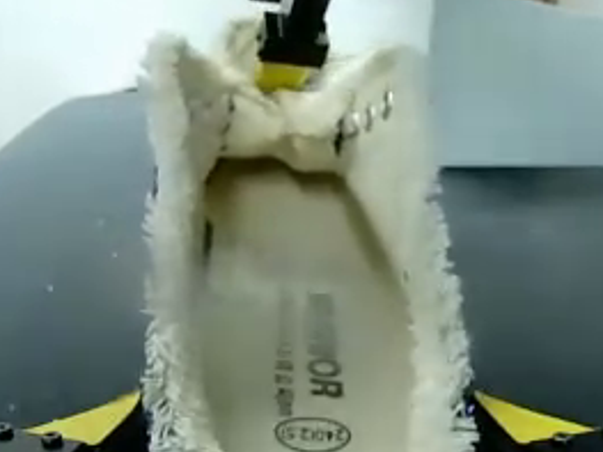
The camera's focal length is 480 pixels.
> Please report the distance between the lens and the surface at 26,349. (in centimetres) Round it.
16 centimeters
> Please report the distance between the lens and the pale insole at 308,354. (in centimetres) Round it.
13 centimeters
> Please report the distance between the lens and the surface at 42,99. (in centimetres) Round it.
140 centimeters
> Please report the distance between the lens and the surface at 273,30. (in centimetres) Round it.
19 centimeters
